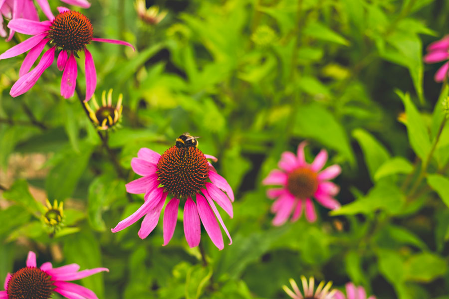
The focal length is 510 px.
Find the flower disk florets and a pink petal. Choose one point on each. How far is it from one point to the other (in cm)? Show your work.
Flower disk florets: at (182, 171), depth ≈ 31.4 cm
Pink petal: at (78, 274), depth ≈ 34.3 cm
Gap in the image plane ≈ 10.1 cm
Depth gap = 34.3 - 31.4 = 2.9 cm
Straight-line distance = √(gap in the image plane² + depth gap²) = √(10.1² + 2.9²) = 10.5 cm
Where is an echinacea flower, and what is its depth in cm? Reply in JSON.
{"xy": [181, 188], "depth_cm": 31.8}
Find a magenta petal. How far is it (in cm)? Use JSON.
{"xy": [209, 222], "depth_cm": 31.1}
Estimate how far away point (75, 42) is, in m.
0.33
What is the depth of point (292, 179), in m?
0.56
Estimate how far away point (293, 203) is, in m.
0.56
